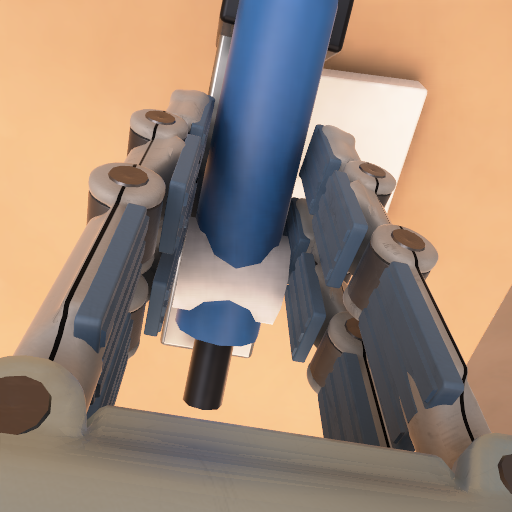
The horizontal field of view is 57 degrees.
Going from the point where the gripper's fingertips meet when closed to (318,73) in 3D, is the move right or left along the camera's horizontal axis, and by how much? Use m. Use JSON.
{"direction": "right", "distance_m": 0.021}

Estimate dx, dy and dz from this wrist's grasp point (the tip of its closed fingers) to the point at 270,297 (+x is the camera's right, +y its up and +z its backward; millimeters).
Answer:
(7, -30, -1)

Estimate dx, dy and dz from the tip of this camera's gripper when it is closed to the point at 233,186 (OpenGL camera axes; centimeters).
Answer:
(-0.4, 0.4, 0.7)

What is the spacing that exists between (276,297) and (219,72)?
81 mm

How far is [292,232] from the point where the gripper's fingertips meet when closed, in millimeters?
19

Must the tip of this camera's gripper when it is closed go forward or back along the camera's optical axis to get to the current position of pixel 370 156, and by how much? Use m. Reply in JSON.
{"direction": "forward", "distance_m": 0.118}

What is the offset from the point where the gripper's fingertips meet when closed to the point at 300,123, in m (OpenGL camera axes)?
(0.016, 0.023, 0.006)

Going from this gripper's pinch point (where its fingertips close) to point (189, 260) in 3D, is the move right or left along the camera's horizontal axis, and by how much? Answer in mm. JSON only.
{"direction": "left", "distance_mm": 18}

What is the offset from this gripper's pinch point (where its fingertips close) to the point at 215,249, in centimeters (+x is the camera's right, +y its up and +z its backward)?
(-1.0, -1.5, 0.2)

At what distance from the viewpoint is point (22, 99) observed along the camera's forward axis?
0.265 m

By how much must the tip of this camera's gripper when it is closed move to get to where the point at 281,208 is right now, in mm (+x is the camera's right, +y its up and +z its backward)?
(11, -2, 0)

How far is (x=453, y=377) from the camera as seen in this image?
7.2 cm

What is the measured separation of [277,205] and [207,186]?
0.023 metres

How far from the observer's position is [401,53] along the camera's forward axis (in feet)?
0.823

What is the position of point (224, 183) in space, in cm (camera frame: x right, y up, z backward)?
(-1.0, 2.2, -14.2)

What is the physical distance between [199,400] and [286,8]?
125 millimetres

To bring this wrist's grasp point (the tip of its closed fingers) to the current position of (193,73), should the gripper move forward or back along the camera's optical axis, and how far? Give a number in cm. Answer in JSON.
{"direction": "forward", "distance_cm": 10.9}

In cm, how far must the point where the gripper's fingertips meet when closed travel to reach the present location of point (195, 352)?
5.6

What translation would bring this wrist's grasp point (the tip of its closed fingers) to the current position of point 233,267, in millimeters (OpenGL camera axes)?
(-5, -20, 2)

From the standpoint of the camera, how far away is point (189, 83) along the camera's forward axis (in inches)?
10.24
